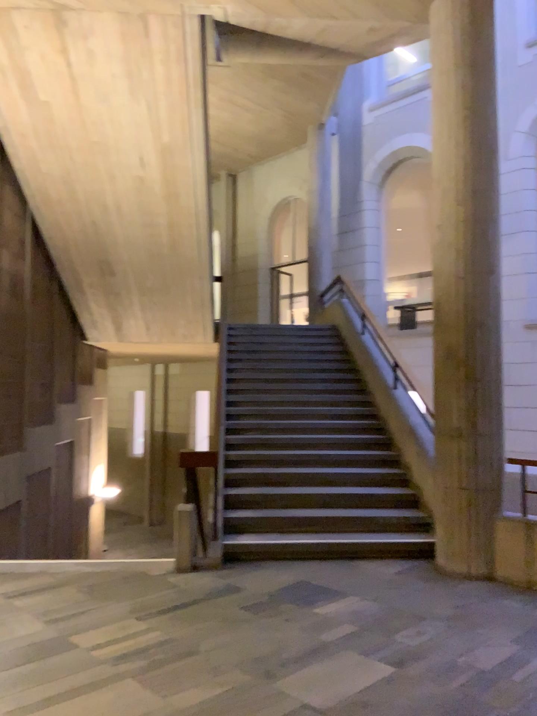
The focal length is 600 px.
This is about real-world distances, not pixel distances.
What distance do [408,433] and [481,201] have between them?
199 cm

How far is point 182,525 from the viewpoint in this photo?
482cm

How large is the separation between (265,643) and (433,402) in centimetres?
232

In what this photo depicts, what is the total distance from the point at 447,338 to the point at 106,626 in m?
3.22

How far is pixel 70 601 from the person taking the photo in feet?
13.3

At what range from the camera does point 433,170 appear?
4.98 m

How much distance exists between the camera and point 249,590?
4.32 m

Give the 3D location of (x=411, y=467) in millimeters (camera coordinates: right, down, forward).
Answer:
(1188, 966, 4938)

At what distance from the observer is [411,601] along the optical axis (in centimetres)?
407

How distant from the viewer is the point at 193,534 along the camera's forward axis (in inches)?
192

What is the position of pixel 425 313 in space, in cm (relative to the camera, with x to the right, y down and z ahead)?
(131, -31, 496)

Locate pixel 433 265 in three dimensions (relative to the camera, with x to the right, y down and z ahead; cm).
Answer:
(136, -69, 489)

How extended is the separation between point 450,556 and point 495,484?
0.68m

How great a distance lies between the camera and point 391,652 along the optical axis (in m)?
3.31

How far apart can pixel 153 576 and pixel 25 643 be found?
1.33m

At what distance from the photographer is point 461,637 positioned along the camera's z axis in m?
3.51

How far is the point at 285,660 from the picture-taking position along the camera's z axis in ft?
10.5
